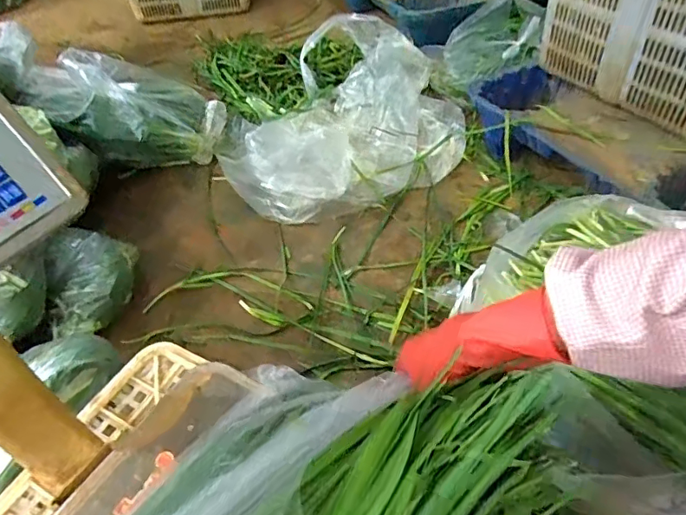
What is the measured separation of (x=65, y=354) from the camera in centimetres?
60.2

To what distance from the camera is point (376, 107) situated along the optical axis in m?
1.08

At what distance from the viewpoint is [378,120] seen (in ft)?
3.55

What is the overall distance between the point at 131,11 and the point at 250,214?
37.70 inches

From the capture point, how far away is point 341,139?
1002mm

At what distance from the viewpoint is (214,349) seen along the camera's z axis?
2.630 ft

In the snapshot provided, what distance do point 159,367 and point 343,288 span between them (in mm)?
355

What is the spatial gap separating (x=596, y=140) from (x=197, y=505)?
845mm

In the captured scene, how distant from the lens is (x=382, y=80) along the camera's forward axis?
1092mm

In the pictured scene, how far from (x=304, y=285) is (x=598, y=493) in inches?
20.35

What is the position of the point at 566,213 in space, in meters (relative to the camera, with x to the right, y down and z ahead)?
(0.317, -0.062, 0.728)

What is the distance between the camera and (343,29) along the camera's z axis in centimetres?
114.2

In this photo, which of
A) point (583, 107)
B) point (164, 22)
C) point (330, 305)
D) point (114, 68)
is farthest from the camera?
point (164, 22)

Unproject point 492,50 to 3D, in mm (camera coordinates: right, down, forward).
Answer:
(331, -458, 1137)

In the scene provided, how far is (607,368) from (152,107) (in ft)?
3.09

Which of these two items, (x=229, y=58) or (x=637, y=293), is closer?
(x=637, y=293)

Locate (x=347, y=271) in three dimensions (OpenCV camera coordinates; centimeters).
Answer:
(0.8, 2.5, 89.0)

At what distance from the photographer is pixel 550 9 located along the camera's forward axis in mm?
942

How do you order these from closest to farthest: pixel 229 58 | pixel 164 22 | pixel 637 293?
pixel 637 293 → pixel 229 58 → pixel 164 22

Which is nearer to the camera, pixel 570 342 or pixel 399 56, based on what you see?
pixel 570 342

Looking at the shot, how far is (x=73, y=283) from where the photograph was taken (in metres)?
0.79

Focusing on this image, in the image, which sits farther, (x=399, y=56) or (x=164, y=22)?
(x=164, y=22)

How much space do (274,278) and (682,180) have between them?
28.07 inches
